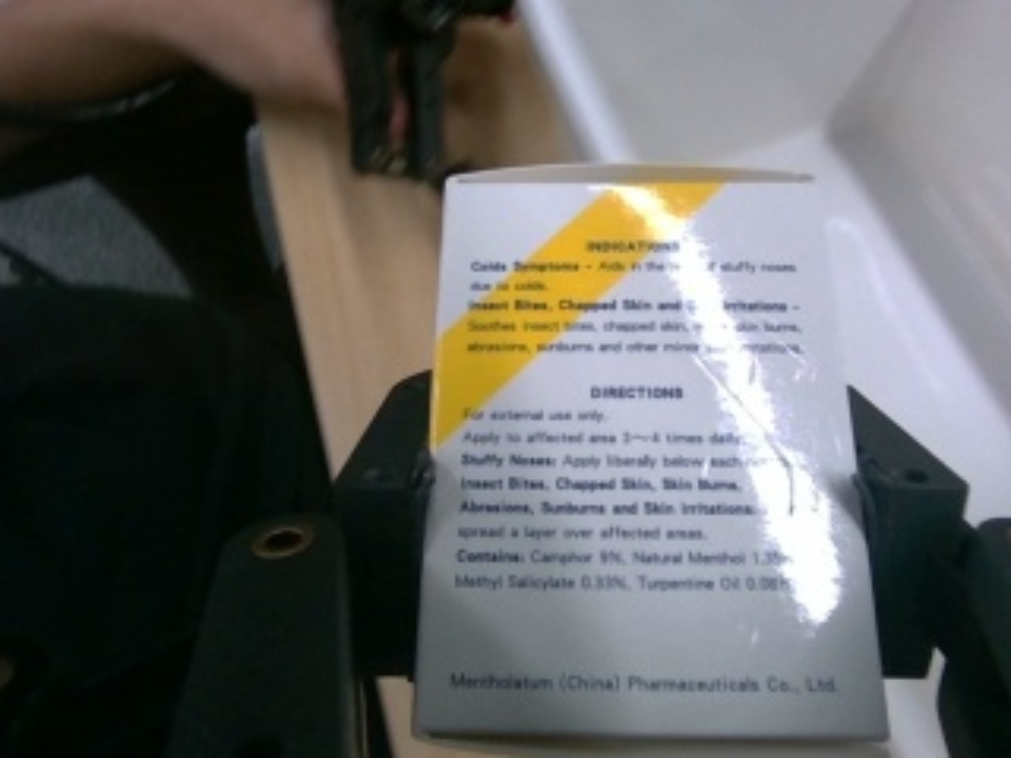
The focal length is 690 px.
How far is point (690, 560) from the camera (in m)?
0.07
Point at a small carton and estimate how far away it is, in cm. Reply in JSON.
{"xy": [646, 585], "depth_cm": 7.4}
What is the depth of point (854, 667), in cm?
7.2
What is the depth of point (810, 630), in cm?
7.3
